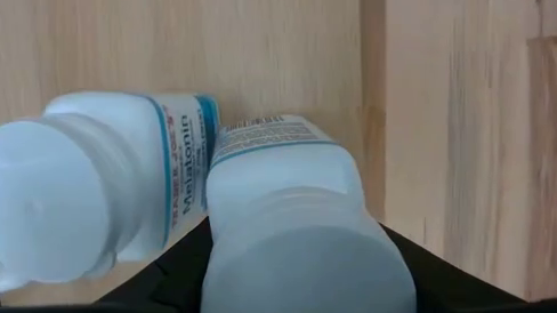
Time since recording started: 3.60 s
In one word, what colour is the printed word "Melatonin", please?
Blue
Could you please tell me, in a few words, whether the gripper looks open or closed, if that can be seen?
Can't tell from this view
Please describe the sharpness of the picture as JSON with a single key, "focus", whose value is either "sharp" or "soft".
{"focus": "soft"}
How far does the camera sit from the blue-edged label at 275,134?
4.2 inches
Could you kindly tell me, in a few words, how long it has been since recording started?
3.60 s
